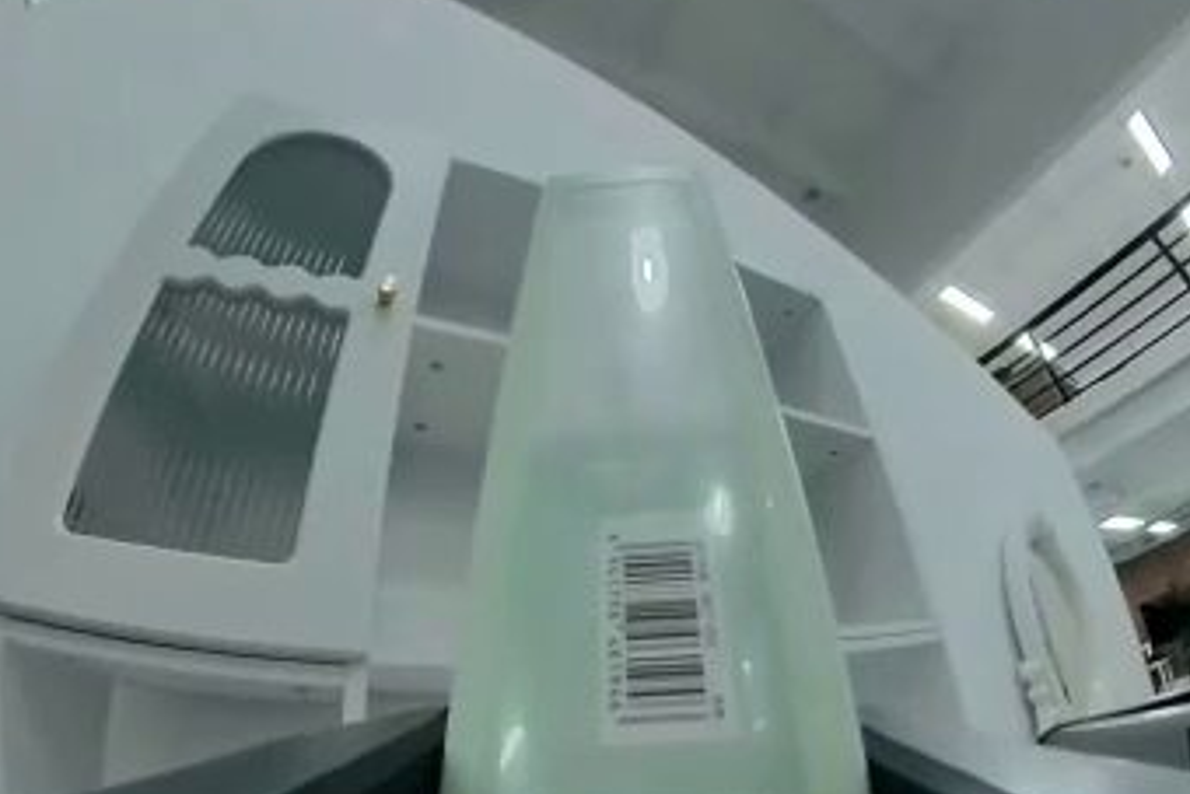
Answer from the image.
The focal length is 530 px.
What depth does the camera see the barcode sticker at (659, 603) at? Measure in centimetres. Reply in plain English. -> Measured from the camera, the barcode sticker at (659, 603) is 9.4 cm away.
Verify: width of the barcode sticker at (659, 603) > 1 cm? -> yep
